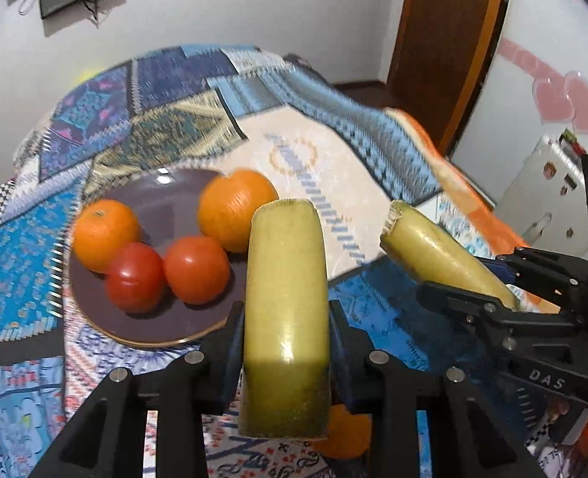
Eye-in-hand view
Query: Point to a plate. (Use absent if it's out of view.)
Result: (186, 329)
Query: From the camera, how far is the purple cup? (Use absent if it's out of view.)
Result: absent
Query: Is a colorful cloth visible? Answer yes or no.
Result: yes
